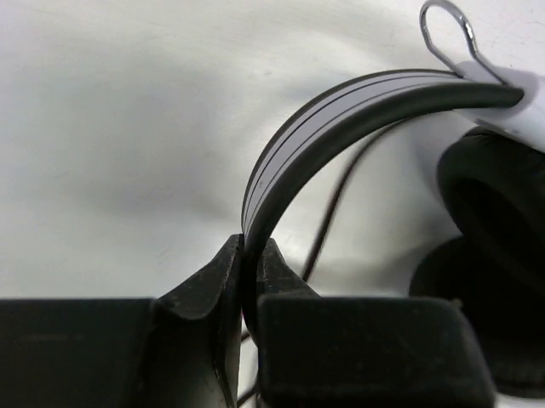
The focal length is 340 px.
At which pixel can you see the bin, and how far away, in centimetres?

Bin not found

Depth of the spot at pixel <78, 202> from the viewer (centimetres)?

19.1cm

Quick one: depth of the spot at pixel <432, 101> (centimetres)?

10.0cm

Does this frame include the headband? Yes or no?

Yes

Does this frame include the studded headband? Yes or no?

No

